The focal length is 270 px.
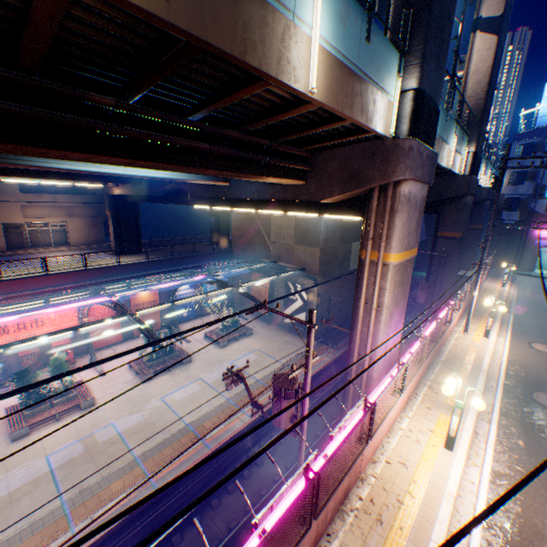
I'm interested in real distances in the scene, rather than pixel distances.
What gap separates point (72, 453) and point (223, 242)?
1256 inches

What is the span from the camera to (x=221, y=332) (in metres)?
25.9

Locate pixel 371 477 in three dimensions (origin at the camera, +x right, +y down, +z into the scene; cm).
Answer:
(259, 539, 723)

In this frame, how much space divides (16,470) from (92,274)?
13174mm

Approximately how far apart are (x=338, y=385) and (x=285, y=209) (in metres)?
14.9

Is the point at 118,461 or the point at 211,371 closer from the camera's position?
the point at 118,461

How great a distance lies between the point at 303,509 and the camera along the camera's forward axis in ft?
15.7

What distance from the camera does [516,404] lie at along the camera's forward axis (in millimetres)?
10438

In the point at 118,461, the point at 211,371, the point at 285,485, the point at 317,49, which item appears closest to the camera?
the point at 317,49

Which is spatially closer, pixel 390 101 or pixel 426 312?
pixel 390 101

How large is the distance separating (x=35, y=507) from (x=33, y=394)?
20.5 ft

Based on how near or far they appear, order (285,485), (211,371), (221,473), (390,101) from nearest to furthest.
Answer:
(285,485), (390,101), (221,473), (211,371)

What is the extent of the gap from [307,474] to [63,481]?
14.3 meters

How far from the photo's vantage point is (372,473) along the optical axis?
7309 millimetres

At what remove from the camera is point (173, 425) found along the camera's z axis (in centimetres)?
1614

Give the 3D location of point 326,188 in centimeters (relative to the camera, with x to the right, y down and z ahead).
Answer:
(225, -364, 1170)

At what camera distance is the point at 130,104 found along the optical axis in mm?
6379

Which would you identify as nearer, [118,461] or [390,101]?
[390,101]

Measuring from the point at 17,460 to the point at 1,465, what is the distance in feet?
1.97

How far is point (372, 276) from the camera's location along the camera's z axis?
1167 centimetres

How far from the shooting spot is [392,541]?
231 inches

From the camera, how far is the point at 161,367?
810 inches

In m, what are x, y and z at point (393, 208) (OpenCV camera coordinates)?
(4.62, -2.51, 10.52)
